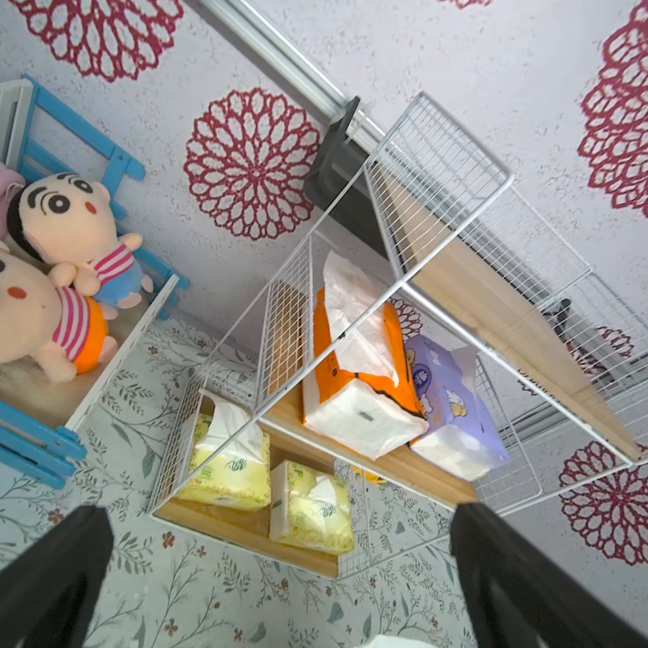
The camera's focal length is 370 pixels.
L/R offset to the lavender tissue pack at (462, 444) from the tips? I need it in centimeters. 18 cm to the right, roughly.
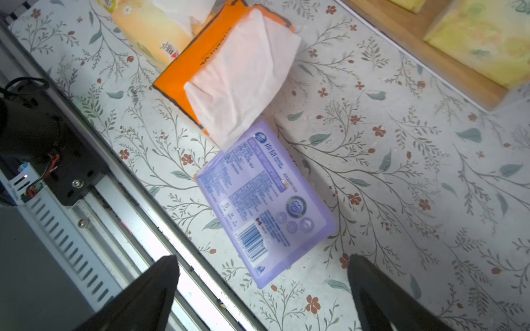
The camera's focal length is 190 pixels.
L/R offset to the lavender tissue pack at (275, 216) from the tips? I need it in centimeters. 1 cm to the right, roughly.
